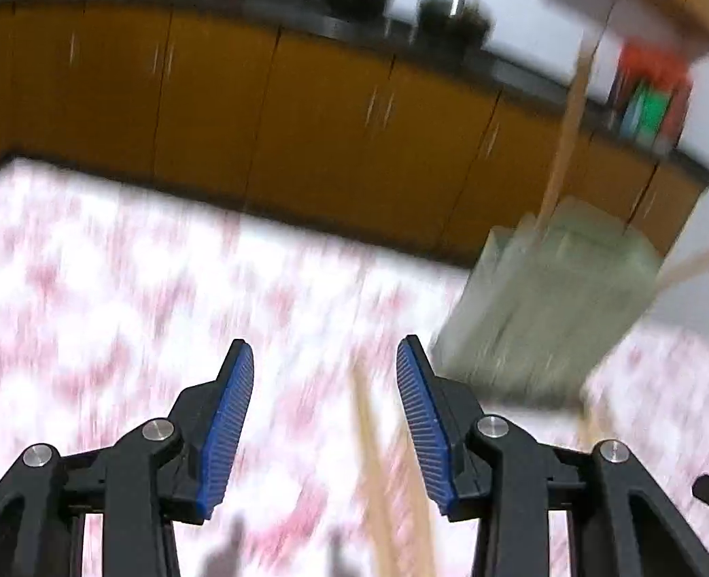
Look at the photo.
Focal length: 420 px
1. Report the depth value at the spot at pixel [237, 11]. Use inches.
Roughly 41.5 in.
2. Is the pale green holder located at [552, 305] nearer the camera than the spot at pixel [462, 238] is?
Yes.
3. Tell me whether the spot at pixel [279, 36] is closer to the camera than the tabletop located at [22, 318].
No.
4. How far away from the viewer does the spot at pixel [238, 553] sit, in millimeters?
Roughly 174 mm.
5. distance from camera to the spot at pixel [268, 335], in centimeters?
Roughly 29.4 cm.
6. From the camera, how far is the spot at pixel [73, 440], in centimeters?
Roughly 18.2 cm.
